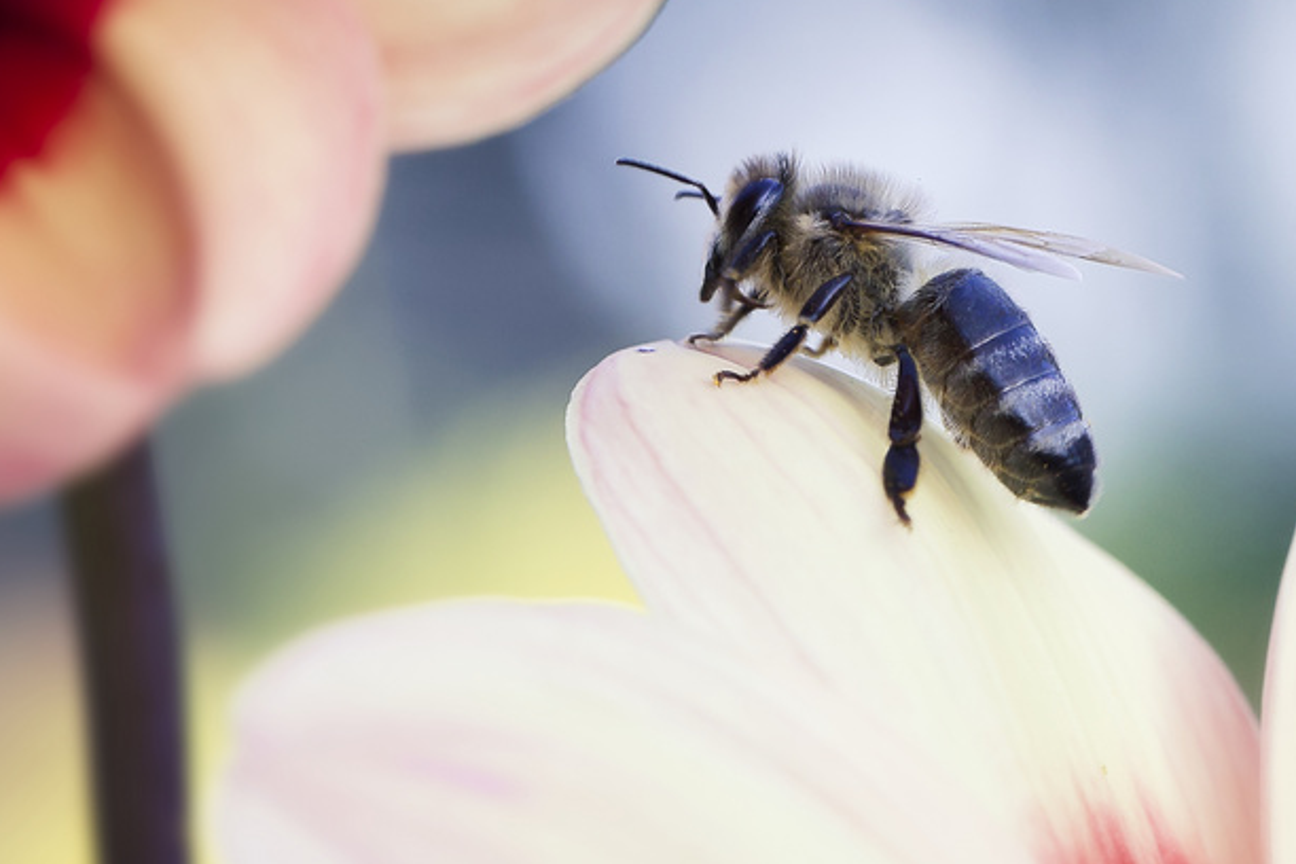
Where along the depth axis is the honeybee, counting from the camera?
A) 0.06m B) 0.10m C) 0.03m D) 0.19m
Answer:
B)
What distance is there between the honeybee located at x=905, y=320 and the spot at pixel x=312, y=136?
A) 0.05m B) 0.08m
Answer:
A)
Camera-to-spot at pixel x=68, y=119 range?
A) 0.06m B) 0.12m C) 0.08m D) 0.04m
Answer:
A)
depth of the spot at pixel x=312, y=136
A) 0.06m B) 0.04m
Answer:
A)
